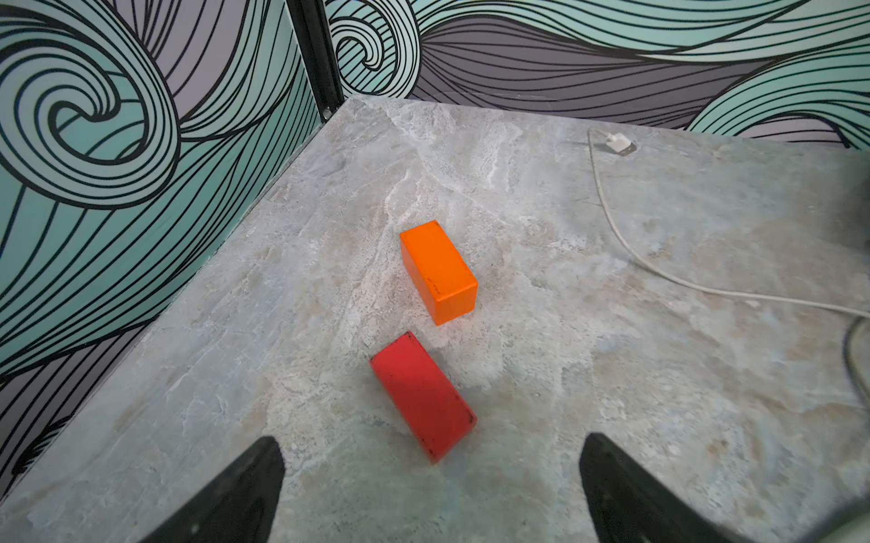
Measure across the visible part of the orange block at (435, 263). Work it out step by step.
Actual span ≈ 6.4 cm
Opposite edges: (416, 227), (462, 314)
Apparent span = √((462 − 416)² + (314 − 227)²) = 98 px
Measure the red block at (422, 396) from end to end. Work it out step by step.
Actual span ≈ 6.1 cm
Opposite edges: (387, 347), (456, 443)
Apparent span = √((456 − 387)² + (443 − 347)²) = 118 px
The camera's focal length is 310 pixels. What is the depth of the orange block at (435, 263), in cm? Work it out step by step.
Depth = focal length × actual span ÷ apparent span = 310 × 6.4 ÷ 98 = 20.2 cm
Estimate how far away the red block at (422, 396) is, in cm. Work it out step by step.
Depth = focal length × actual span ÷ apparent span = 310 × 6.1 ÷ 118 = 16.0 cm
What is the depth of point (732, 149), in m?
0.306
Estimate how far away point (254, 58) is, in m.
0.303
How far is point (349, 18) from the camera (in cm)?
37.3
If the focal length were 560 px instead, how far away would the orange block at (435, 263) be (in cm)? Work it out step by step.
Depth = focal length × actual span ÷ apparent span = 560 × 6.4 ÷ 98 = 36.6 cm
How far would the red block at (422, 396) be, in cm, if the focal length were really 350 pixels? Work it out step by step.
Depth = focal length × actual span ÷ apparent span = 350 × 6.1 ÷ 118 = 18.1 cm
